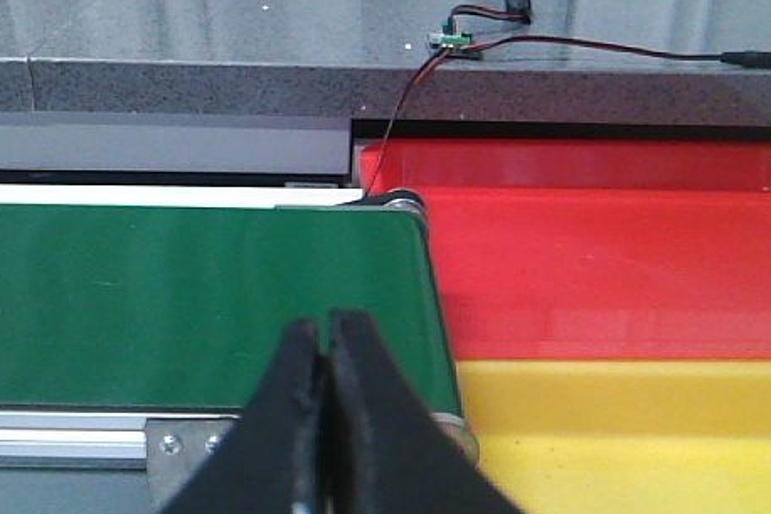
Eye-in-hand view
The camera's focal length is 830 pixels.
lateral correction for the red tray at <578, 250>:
right
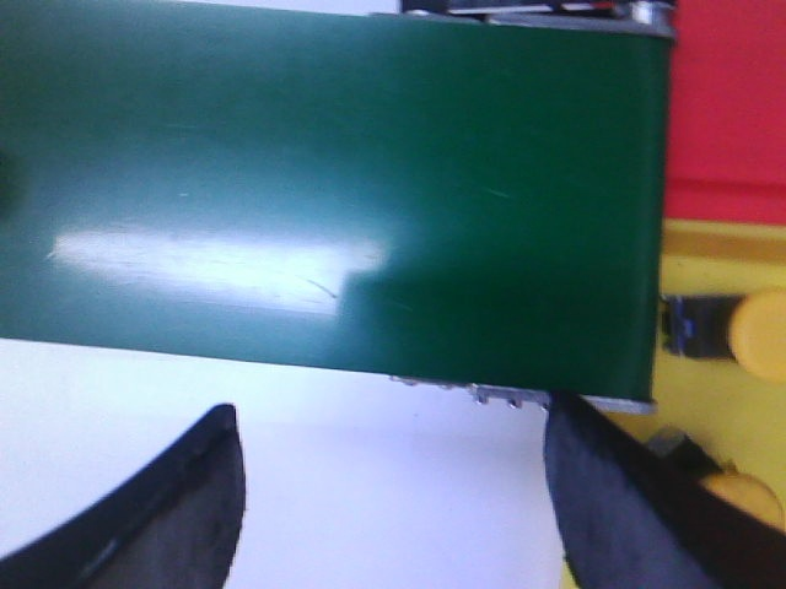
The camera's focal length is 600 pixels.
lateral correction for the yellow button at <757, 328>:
right
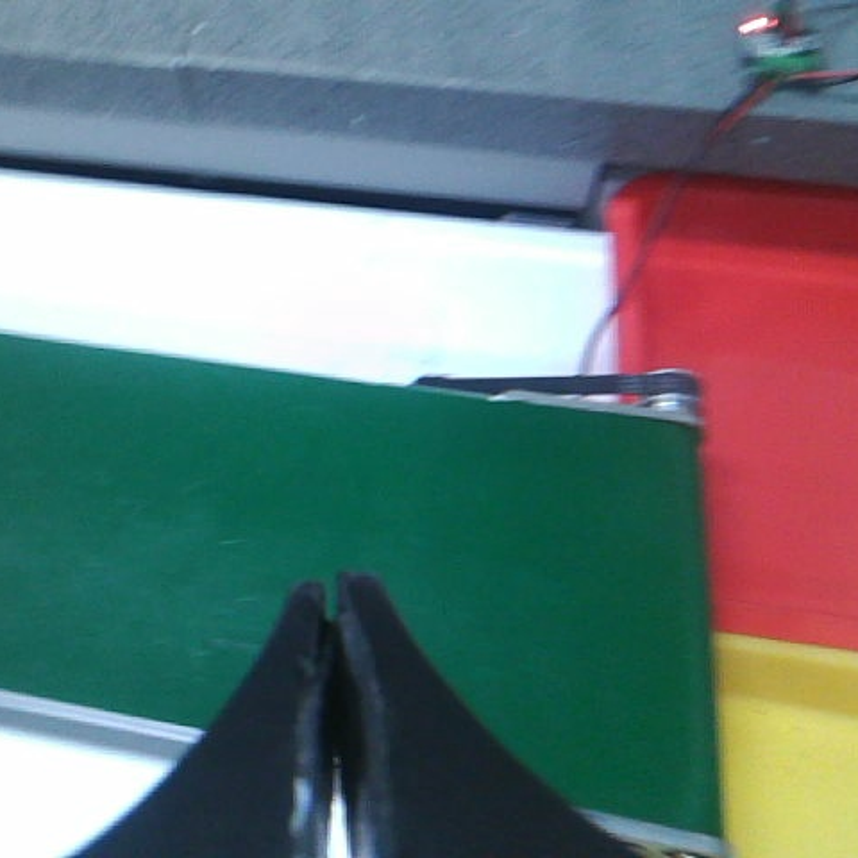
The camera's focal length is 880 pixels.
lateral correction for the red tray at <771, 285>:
right
